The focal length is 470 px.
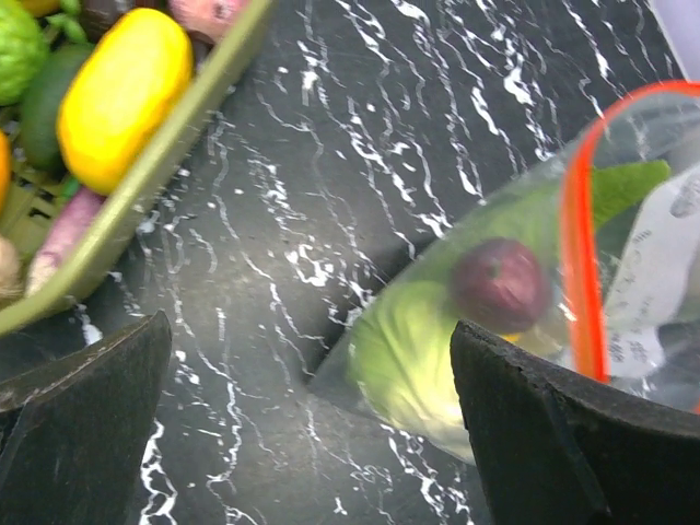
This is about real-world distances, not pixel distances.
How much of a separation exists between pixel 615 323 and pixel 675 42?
0.538 m

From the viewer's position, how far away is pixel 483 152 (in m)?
0.496

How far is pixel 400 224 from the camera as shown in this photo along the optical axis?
1.489 feet

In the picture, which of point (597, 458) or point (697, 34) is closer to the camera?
point (597, 458)

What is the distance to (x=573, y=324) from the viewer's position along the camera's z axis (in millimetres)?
188

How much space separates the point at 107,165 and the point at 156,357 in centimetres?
19.7

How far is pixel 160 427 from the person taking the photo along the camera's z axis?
361mm

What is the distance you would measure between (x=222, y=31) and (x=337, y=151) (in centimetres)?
14.3

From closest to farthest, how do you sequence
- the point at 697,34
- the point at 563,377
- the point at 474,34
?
the point at 563,377 → the point at 474,34 → the point at 697,34

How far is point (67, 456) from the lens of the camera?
8.5 cm

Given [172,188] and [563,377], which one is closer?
[563,377]

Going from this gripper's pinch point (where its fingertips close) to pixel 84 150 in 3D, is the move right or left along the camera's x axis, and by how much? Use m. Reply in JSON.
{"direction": "left", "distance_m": 0.148}

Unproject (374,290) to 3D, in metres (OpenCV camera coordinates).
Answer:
(0.022, 0.025, 0.436)

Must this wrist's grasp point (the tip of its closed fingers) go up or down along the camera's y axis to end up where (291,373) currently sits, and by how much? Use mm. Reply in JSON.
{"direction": "down", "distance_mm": 74}

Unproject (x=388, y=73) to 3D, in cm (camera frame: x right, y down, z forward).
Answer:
(3.8, -18.7, 47.4)

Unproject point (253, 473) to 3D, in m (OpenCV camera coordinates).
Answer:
(-0.079, 0.172, 0.379)

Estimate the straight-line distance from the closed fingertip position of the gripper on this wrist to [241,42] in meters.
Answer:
0.181

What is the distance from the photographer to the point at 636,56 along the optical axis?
0.585 meters

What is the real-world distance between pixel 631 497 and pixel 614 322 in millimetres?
210

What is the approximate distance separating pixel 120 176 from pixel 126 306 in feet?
0.397

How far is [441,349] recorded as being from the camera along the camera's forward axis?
28.0 centimetres

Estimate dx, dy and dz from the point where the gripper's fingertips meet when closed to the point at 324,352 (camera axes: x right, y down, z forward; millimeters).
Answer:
(-10, 59, 264)

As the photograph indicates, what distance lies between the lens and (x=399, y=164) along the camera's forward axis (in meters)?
0.463

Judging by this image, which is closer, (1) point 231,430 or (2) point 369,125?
(1) point 231,430

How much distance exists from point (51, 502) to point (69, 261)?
15.5 cm

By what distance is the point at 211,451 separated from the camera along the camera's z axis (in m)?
0.371

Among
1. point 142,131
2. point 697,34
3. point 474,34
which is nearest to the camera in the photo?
point 142,131
